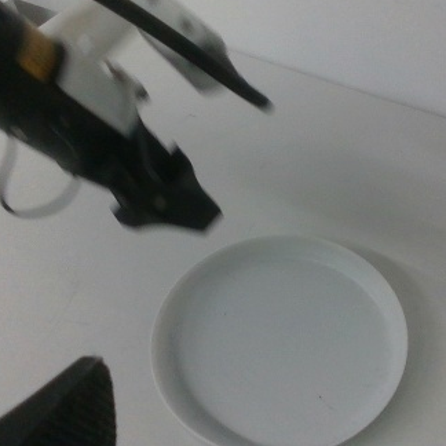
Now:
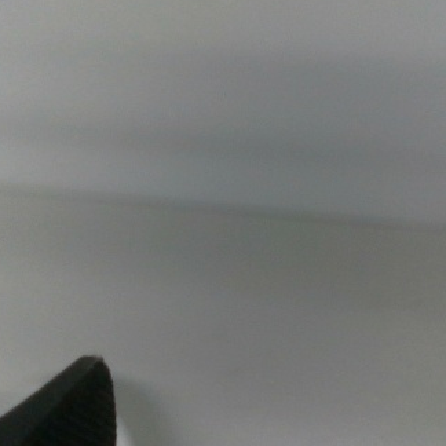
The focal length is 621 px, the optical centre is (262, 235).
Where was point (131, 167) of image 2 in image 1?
[428, 57]
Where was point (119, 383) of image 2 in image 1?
[381, 253]
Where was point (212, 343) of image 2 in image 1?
out of view
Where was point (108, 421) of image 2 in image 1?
on the gripper
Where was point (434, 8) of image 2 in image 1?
out of view
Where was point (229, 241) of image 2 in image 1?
out of view
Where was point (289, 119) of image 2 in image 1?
out of view
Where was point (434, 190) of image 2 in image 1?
out of view
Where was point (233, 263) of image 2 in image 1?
out of view
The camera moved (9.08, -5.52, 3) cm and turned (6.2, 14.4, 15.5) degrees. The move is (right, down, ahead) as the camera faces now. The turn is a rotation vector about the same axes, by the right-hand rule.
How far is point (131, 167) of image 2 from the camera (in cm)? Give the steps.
Same point in image 1: (428, 57)
Lens distortion: small
With the camera's turn undone = (428, 57) rotated by (-6.2, -14.4, -15.5) degrees = (226, 116)
Shift in x = 226 - 131 = 95 px
Pixels from centre = 226 - 262 = -36 px
Depth = (focal length * move right - pixels from centre * move ahead) / shift = (621 * 9.08 - (-36) * 3) / 95 = (5638.68 - (-108)) / 95 = 5746.68 / 95 = 60.5 cm
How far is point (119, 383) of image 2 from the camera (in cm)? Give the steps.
Same point in image 1: (381, 253)
Lens distortion: small
With the camera's turn undone = (381, 253) rotated by (-6.2, -14.4, -15.5) degrees = (235, 308)
Shift in x = 235 - 119 = 116 px
Pixels from centre = 235 - 262 = -27 px
Depth = (focal length * move right - pixels from centre * move ahead) / shift = (621 * 9.08 - (-27) * 3) / 116 = (5638.68 - (-81)) / 116 = 5719.68 / 116 = 49.3 cm
